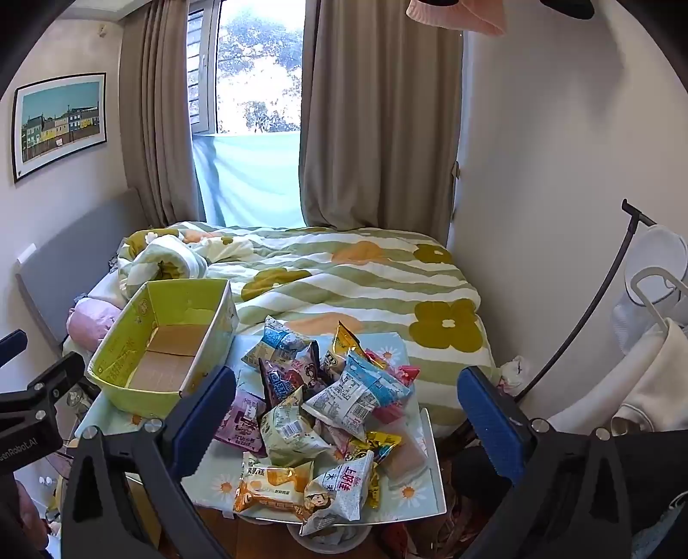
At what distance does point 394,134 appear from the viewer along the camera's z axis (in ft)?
4.053

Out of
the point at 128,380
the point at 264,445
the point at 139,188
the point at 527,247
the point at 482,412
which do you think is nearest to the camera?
the point at 482,412

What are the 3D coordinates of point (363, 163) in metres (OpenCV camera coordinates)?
(0.101, -0.694, 1.301)

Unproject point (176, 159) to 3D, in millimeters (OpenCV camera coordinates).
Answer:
(-1012, -797, 1198)

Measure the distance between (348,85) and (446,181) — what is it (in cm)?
78.4

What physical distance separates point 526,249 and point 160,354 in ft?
3.875

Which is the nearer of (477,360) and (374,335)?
(374,335)

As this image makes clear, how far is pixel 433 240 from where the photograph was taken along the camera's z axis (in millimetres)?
1364

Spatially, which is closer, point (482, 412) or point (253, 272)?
point (482, 412)

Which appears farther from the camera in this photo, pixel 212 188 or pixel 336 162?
pixel 212 188

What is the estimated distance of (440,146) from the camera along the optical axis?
4.307ft

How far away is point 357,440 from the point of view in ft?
1.070

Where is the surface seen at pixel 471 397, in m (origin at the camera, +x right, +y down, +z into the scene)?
(0.054, 0.045, 0.098)

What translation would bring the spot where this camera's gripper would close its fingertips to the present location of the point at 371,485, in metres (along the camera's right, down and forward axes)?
(0.033, 0.210, 0.141)

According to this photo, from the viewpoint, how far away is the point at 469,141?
1.170 metres

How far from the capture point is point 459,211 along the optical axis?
136.9 cm

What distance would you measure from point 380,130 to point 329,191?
452mm

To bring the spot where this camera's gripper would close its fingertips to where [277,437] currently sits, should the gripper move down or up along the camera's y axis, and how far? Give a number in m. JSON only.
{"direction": "down", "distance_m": 0.153}

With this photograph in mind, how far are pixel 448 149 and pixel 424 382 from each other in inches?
51.09

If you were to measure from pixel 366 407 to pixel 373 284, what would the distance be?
0.706m

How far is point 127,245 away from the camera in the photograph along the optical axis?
907mm

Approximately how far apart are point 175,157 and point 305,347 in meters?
1.508

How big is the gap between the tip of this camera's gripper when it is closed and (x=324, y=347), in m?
0.416

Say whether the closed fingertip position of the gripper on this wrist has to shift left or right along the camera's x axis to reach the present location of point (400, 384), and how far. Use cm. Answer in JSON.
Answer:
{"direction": "right", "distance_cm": 8.0}

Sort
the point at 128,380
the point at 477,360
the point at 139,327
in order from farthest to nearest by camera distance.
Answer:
the point at 477,360 > the point at 139,327 > the point at 128,380

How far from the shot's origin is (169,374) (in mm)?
439

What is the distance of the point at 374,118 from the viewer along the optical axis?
1.151m
